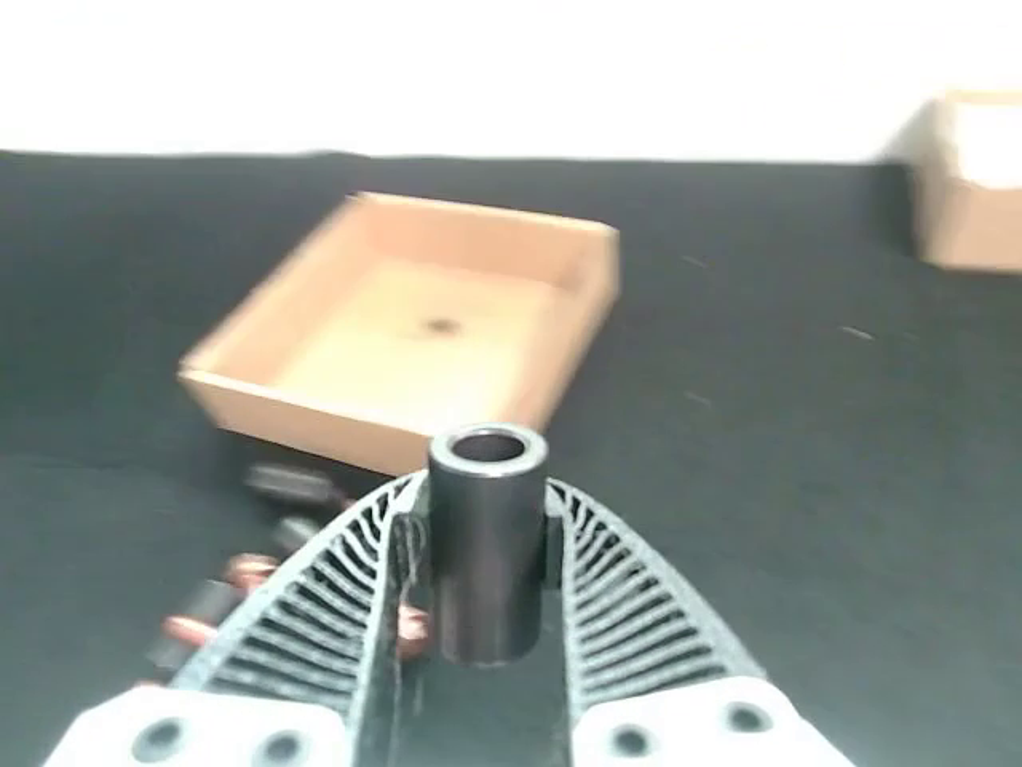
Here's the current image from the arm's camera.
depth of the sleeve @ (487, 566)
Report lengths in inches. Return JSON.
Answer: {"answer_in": 4.7}
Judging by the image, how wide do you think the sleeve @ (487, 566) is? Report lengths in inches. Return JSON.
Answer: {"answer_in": 0.8}
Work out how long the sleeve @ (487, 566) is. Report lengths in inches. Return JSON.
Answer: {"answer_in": 1.6}
